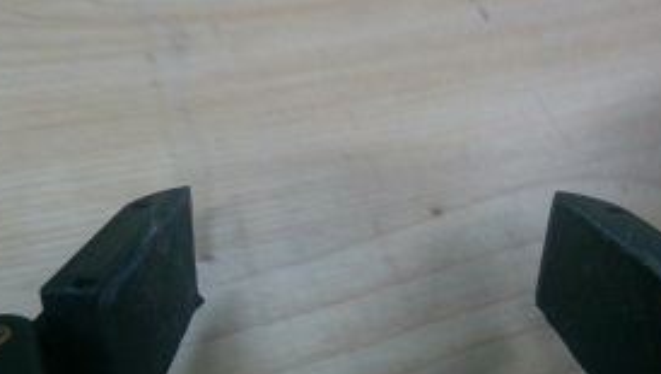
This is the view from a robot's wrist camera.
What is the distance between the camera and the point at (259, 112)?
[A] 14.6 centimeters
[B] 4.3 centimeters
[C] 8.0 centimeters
[A] 14.6 centimeters
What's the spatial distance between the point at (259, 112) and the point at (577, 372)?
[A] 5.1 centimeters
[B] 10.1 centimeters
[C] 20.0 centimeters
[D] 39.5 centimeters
[B] 10.1 centimeters
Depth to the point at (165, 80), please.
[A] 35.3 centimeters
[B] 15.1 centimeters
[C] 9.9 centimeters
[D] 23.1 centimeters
[B] 15.1 centimeters
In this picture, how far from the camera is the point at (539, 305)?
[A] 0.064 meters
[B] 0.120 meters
[B] 0.120 meters
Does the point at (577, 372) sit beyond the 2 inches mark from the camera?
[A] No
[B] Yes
[B] Yes
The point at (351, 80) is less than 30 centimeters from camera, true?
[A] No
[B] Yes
[B] Yes
